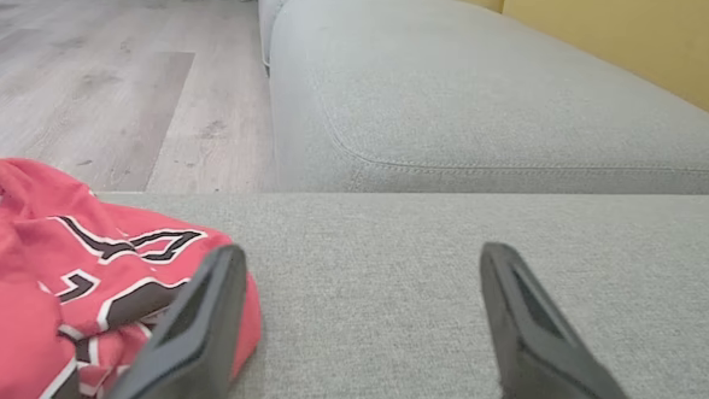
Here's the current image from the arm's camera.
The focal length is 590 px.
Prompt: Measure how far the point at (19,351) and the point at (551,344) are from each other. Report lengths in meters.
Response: 0.154 m

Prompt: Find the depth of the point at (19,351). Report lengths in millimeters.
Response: 168 mm

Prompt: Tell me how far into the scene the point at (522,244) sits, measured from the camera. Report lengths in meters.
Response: 0.346 m

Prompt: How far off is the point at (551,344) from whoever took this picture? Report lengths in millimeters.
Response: 79 mm

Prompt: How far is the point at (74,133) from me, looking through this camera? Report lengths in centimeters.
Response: 145.8 cm

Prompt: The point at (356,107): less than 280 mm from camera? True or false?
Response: false

